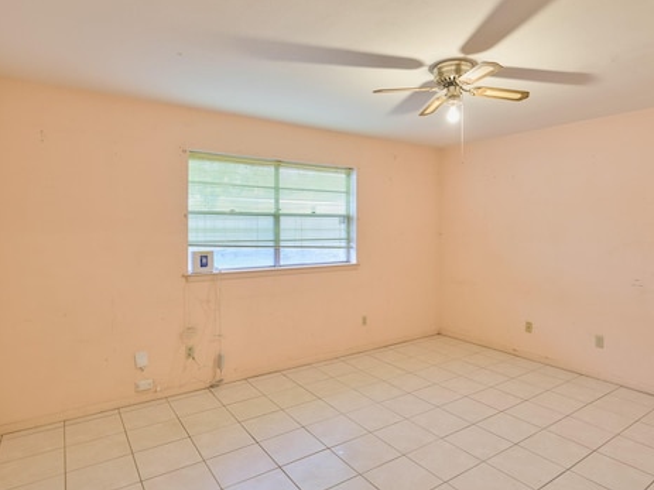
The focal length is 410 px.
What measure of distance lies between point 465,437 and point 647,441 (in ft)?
3.83

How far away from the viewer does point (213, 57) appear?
2.38 metres

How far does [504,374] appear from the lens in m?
3.76

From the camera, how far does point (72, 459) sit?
103 inches

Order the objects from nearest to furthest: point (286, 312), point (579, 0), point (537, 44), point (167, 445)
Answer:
point (579, 0)
point (537, 44)
point (167, 445)
point (286, 312)

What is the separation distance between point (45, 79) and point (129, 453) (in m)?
2.45

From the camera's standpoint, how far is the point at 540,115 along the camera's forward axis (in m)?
3.42

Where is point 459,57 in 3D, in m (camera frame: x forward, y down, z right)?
(2.23, -1.05, 0.75)

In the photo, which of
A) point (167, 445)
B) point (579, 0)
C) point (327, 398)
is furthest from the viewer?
point (327, 398)

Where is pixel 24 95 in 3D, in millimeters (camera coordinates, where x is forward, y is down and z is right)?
(2903, -1004, -2000)

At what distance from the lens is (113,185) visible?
3.21 metres

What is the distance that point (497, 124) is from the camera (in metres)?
3.81

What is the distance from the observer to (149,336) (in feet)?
11.1

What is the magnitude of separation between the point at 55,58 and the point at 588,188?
4151mm

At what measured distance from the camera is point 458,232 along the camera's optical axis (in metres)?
4.88

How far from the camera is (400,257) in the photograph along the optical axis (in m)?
4.81

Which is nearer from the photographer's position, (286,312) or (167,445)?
(167,445)

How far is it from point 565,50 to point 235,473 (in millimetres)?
2947

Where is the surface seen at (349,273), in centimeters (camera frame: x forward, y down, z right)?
(443, 30, 26)

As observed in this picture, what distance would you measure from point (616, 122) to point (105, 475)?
4.48 metres

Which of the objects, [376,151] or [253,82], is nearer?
[253,82]

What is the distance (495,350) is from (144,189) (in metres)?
3.79

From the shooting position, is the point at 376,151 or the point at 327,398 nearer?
the point at 327,398
